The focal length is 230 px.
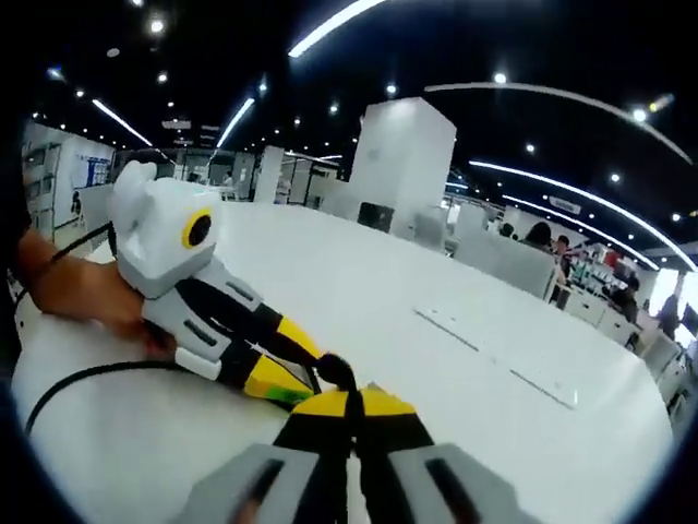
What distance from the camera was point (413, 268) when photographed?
58.7 centimetres

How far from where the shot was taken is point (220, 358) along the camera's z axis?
0.392 ft

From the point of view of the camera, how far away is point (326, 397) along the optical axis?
91 millimetres

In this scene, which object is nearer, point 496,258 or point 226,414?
point 226,414

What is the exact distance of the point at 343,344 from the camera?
0.775 ft

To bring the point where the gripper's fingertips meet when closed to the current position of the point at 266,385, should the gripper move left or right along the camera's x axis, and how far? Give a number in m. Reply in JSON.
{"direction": "left", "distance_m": 0.066}

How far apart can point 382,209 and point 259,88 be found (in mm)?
2992

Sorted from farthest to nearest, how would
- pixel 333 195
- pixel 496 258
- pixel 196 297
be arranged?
pixel 333 195 → pixel 496 258 → pixel 196 297

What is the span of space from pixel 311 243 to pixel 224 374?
1.705 ft

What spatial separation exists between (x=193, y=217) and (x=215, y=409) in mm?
130

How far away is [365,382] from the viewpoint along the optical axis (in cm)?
18.8

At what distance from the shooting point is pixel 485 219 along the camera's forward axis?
2096 mm

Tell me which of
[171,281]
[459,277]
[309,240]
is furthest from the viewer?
[309,240]

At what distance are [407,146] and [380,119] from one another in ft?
2.382

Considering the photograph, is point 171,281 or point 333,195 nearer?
point 171,281

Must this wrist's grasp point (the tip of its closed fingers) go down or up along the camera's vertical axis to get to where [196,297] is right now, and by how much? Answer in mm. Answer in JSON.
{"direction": "up", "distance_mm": 40}

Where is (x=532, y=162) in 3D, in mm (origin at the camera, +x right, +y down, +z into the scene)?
(3597, -2275, 3059)

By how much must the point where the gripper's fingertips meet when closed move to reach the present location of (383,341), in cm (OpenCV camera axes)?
(2.5, 1.9, 12.8)

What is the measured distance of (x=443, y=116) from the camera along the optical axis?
2.507 metres

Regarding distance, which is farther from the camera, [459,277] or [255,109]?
[255,109]

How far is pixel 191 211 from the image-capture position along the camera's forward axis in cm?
10.5

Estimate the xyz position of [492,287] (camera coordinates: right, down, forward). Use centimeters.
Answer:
(40.8, 3.2, 57.7)

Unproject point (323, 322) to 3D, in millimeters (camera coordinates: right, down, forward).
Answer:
(-34, 55, 268)

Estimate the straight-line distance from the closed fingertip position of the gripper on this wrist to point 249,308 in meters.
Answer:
0.103

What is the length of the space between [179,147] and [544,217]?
34.739 ft

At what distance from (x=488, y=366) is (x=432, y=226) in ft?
7.888

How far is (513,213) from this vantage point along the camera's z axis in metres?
5.289
